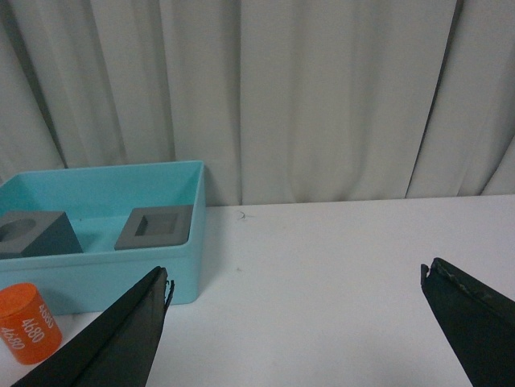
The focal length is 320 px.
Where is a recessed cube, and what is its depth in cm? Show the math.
Location: (150, 226)
Edges: (123, 229), (190, 224)
Span in the image = √((190 − 123)² + (229 − 224)²) = 67 px
Actual span ≈ 8.8 cm
Distance from the camera = focal length × actual span / span in the image = 320 × 8.8 / 67 = 42.0 cm
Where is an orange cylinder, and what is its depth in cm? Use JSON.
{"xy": [30, 334], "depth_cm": 33.2}
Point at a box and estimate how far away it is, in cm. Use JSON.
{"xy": [81, 282], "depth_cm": 37.5}
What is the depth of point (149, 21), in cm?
44.6
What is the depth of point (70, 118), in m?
0.522
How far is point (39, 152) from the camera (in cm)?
54.4
